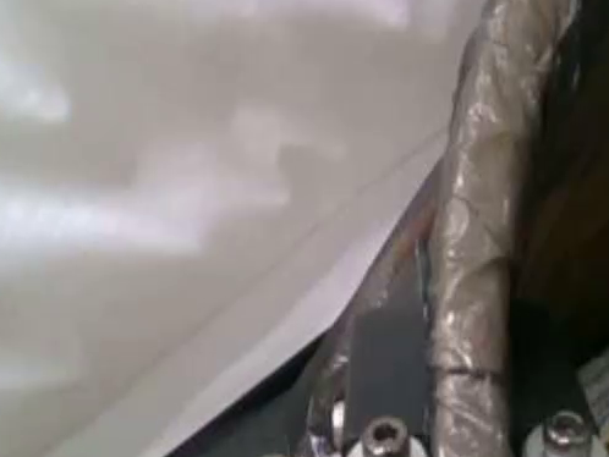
[request] Please report the distance between the lens and pixel (122,169). [millimetres]
[reply] 238 millimetres
[request] What depth would a depth sensor at the camera report for pixel (444,313) (millimetres)?
[reply] 100 millimetres
[request] Which is farther out, pixel (188,296) or pixel (503,416)?
[reply] Pixel (188,296)
[request] Looking at this photo, what's the depth of pixel (524,348) (millimetres)?
[reply] 114 millimetres
[request] Quick one: depth of pixel (164,240) (millimetres)?
[reply] 255 millimetres
